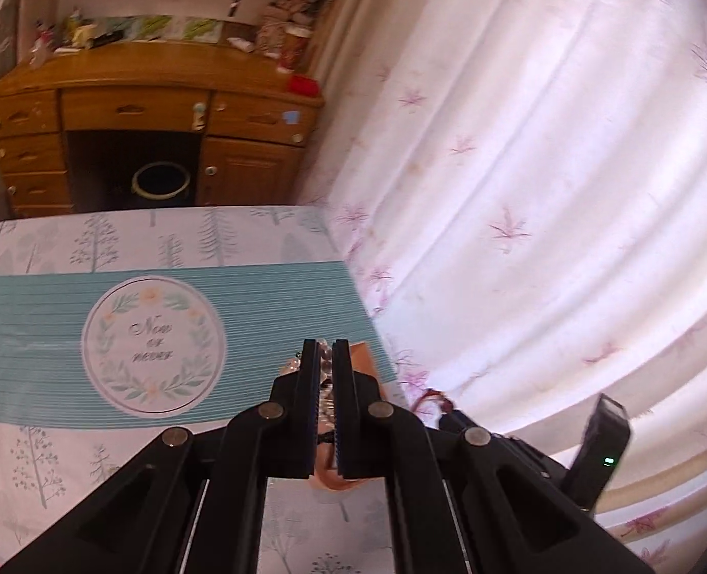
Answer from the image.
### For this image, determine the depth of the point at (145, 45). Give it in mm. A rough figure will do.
855

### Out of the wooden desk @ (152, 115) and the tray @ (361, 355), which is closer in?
tray

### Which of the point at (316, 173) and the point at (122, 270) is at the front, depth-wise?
point at (122, 270)

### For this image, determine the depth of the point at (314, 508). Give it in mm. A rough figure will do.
343

